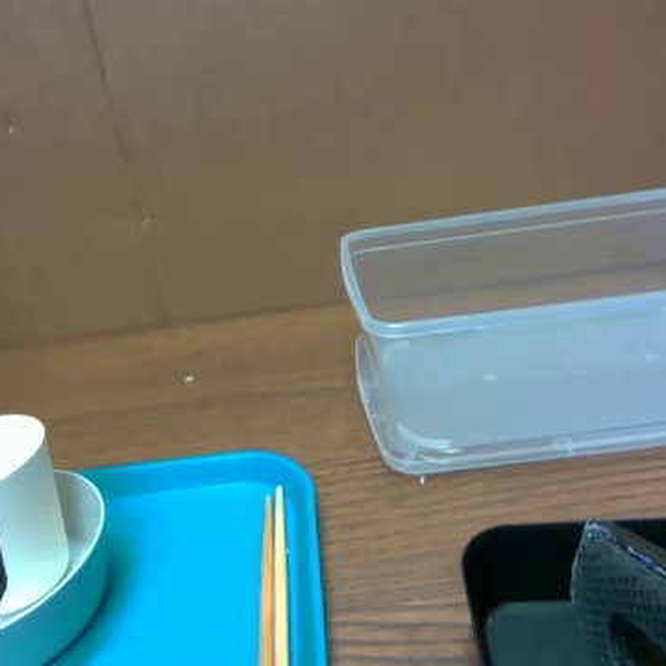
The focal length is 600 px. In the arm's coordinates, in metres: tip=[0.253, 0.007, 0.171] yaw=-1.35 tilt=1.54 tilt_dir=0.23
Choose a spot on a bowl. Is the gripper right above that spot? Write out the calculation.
Bowl: pixel (37, 629)
Going straight down, the gripper lands: below the image
Error right in the image ≈ -0.136 m
Error up in the image ≈ 0.110 m
Image right, in the arm's axes = (cos(yaw), sin(yaw)) = (cos(-1.35), sin(-1.35)) = (0.219, -0.976)
Image up, in the arm's axes = (-sin(yaw), cos(yaw)) = (0.976, 0.219)
Move = error right * image right + error up * image up = -0.136 * (0.219, -0.976) + 0.110 * (0.976, 0.219) = (0.078, 0.157) m
Goal = tip + move = (0.253, 0.007) + (0.078, 0.157) = (0.331, 0.164) m
Length of the move = sqrt(0.078^2 + 0.157^2) = 0.175 m
Lined up (within 0.02 m)? 0.175 >= 0.02, so no
